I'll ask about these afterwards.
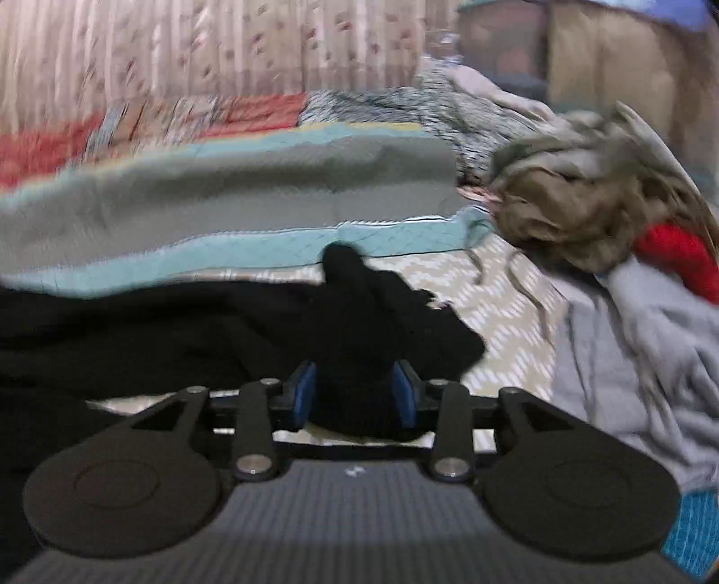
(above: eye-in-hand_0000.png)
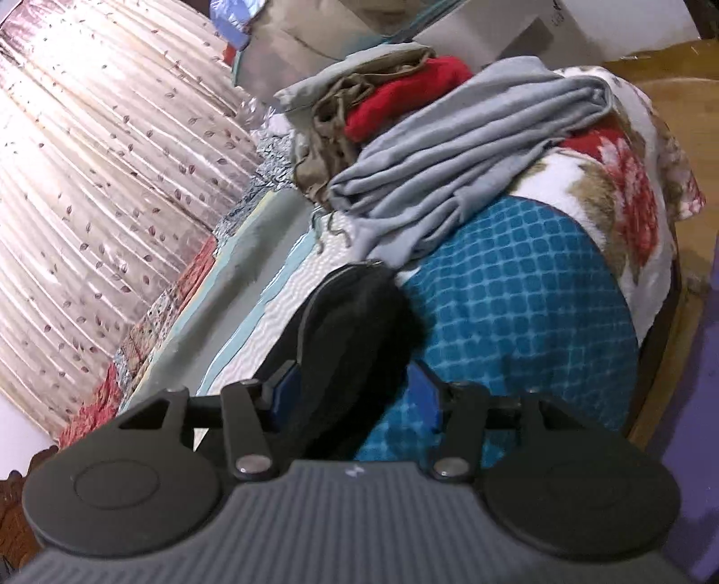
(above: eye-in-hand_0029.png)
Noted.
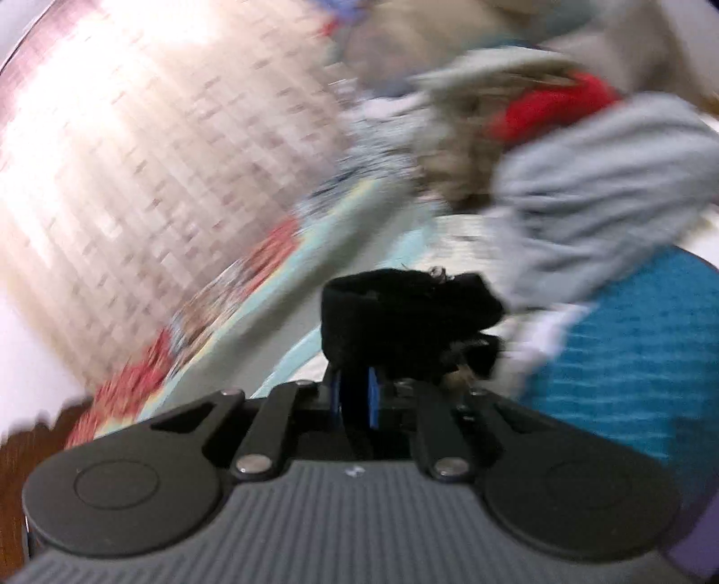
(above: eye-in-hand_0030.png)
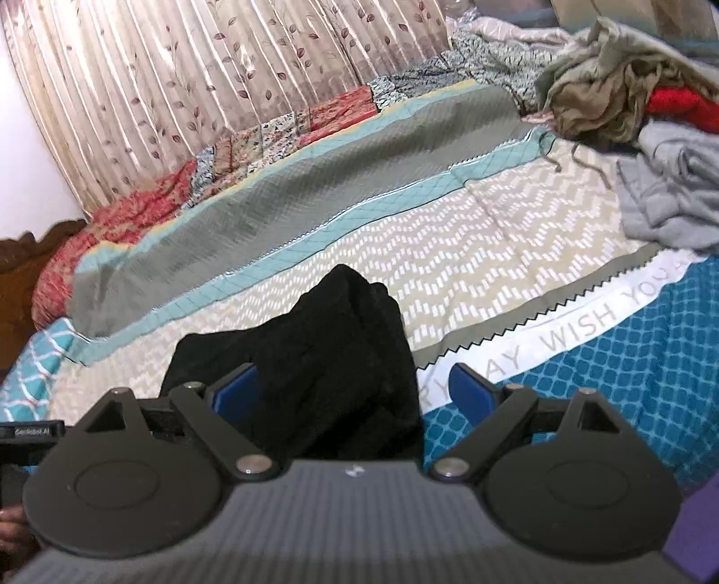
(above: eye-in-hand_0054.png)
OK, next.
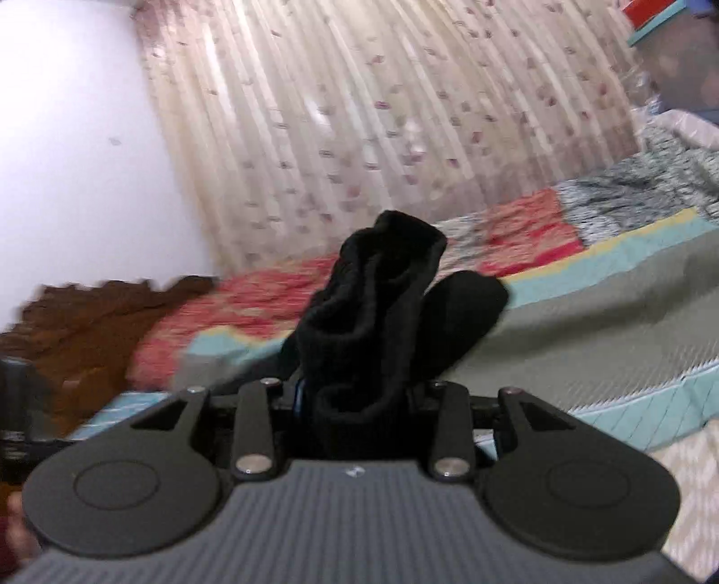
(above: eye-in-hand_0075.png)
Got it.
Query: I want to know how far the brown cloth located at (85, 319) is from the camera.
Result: I'd estimate 905 mm.
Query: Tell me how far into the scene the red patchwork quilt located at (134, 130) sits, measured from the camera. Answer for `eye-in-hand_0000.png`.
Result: Depth: 764 mm.
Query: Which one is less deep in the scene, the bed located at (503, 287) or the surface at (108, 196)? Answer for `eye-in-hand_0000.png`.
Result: The bed located at (503, 287), it seems.
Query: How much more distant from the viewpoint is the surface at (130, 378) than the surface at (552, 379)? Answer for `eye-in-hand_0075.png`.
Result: That's about 550 mm.
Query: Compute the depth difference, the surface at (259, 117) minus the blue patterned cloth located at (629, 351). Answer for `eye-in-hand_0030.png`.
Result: Something like 1108 mm.
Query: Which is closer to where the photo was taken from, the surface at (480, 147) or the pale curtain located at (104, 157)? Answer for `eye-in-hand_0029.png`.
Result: The surface at (480, 147) is nearer the lens.
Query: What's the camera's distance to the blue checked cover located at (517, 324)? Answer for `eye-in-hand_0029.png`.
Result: Somewhere near 166 mm.
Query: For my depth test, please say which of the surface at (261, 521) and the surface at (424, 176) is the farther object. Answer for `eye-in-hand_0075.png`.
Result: The surface at (424, 176) is more distant.
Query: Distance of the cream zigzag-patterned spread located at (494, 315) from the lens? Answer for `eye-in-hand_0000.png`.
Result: The cream zigzag-patterned spread located at (494, 315) sits about 263 mm away.
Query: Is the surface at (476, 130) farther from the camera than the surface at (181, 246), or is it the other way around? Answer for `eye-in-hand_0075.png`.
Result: It would be the surface at (181, 246).
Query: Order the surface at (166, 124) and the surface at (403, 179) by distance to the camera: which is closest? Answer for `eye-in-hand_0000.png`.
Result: It looks like the surface at (403, 179) is nearer.
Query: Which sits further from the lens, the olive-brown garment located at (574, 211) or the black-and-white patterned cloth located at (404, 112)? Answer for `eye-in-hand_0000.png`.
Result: The black-and-white patterned cloth, I'd say.
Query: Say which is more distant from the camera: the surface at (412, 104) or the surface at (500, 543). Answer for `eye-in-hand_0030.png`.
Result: The surface at (412, 104) is the more distant one.
